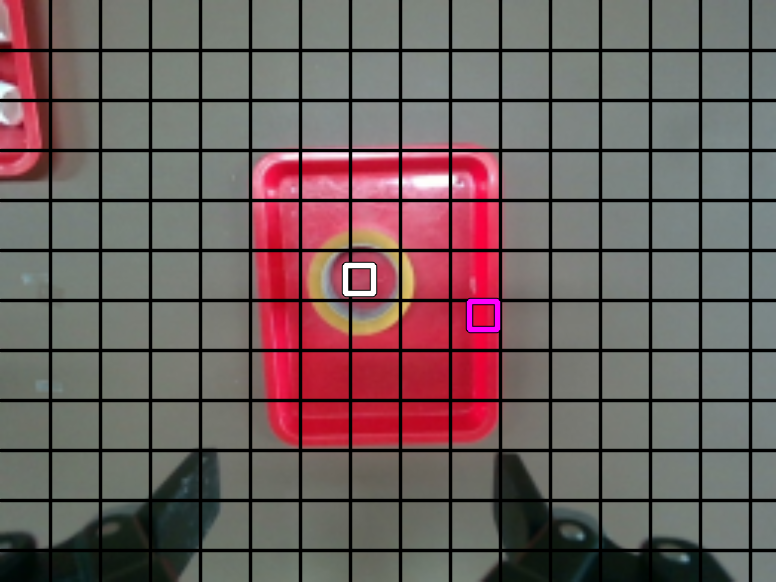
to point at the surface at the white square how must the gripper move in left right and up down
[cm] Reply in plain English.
2.2 cm left and 3.1 cm up to line up with the surface at the white square.

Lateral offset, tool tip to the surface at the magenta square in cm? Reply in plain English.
Around 11.9 cm right.

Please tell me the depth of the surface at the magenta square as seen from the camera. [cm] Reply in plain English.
Maybe 53.3 cm.

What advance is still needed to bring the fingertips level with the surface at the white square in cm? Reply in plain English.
Roughly 38.4 cm.

